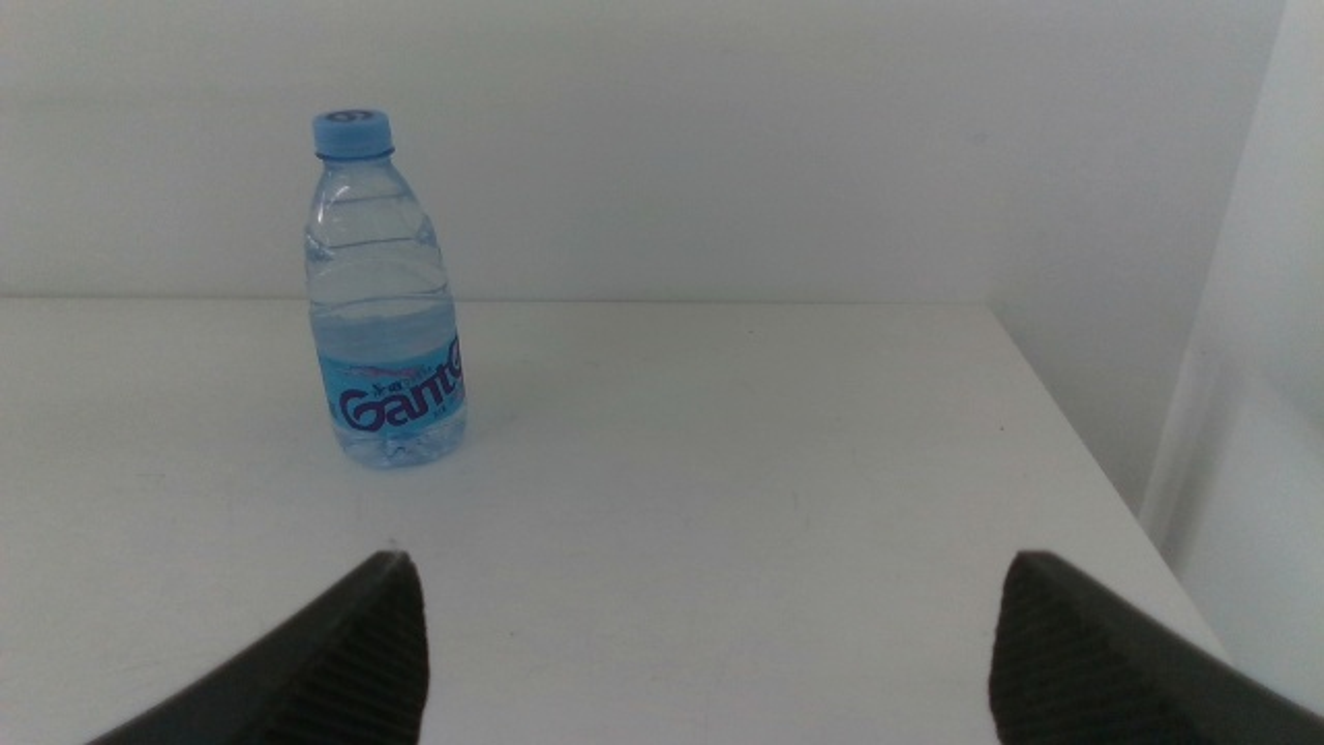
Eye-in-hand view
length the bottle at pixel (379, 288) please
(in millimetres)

165

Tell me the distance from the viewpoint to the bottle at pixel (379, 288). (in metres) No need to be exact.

0.42

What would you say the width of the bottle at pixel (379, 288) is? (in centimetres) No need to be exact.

6

